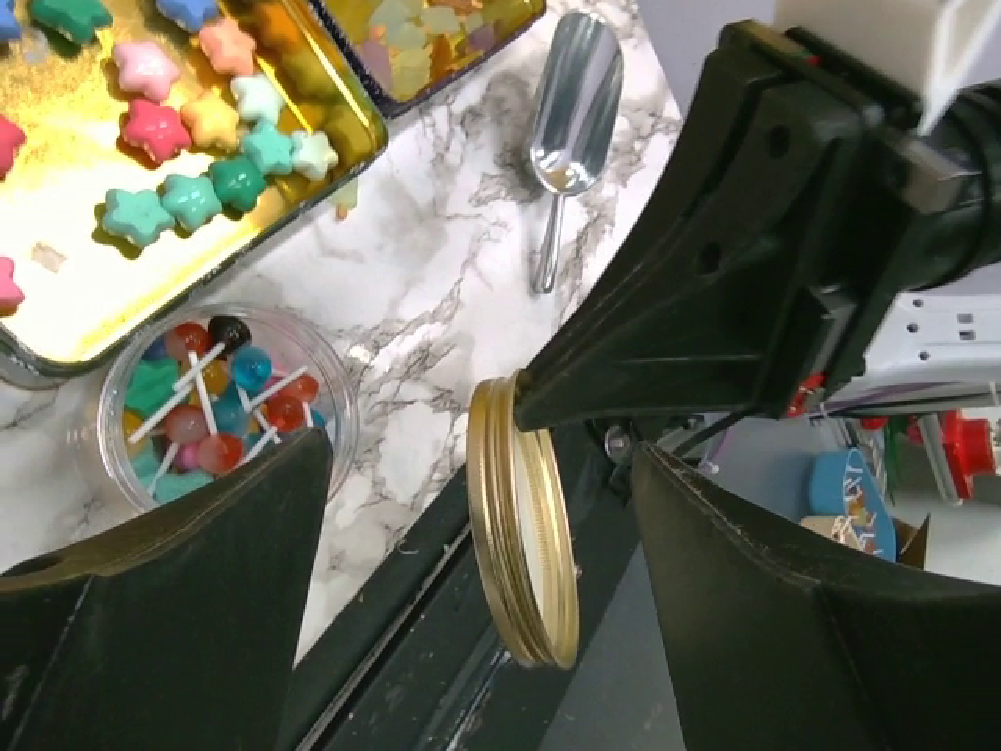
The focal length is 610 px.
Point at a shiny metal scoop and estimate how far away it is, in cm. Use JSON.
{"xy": [579, 94], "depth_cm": 41.7}
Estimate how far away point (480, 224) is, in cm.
38.4
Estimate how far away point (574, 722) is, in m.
0.387
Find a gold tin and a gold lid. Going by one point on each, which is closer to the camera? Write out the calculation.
Gold tin: pixel (91, 288), depth ≈ 22.8 cm
Gold lid: pixel (548, 609), depth ≈ 18.2 cm
Depths: 18.2 < 22.8
Answer: gold lid
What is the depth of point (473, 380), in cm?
36.4
